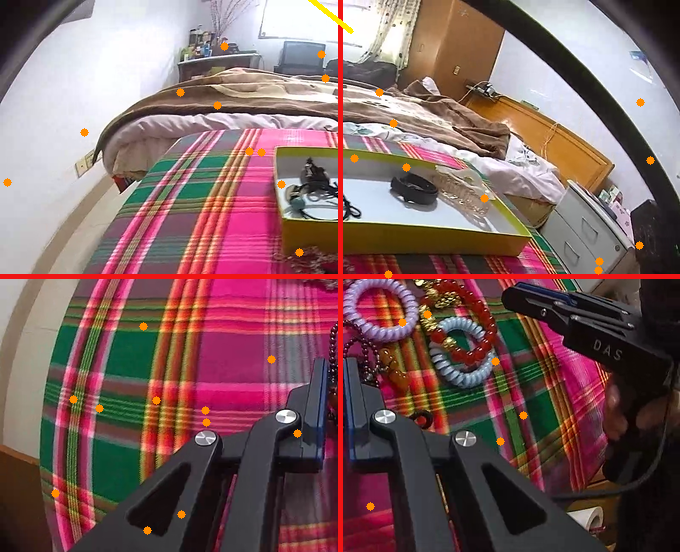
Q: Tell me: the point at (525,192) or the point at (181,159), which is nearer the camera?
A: the point at (181,159)
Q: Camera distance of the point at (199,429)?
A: 108 mm
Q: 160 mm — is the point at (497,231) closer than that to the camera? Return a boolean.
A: false
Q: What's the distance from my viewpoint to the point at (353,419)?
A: 84 mm
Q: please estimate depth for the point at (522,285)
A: 174 mm
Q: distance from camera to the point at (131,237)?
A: 177 mm
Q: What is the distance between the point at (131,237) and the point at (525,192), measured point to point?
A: 1210 mm
